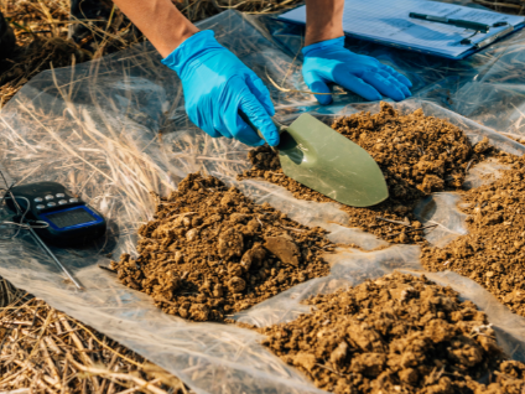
Input: Give the depth of the blue latex glove at <351, 73> relative to the camera.
Output: 99.4 cm
Input: Looking at this photo, what's the depth of the metal trowel at <328, 162>?
Output: 84.0 cm
Input: What's the z-distance of pixel <352, 238> from the camera?
Output: 79.7 cm
Input: Give me the depth of the brown soil sample at <399, 160>.
Output: 85.6 cm
Input: How far from the blue latex glove at <351, 73> is pixel <352, 238>?
Output: 28.7 cm
